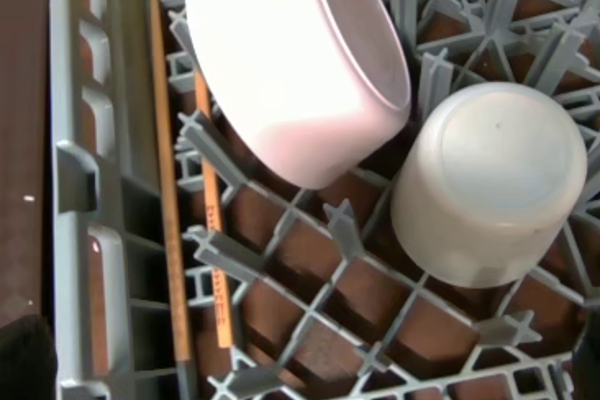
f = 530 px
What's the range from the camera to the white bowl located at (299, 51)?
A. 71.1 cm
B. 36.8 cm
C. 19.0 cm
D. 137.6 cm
C
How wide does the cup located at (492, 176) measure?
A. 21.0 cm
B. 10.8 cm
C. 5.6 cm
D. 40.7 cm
C
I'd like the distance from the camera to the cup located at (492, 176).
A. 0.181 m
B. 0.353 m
A
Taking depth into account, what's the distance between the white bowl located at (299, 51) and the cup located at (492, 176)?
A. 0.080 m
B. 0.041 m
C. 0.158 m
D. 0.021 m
A
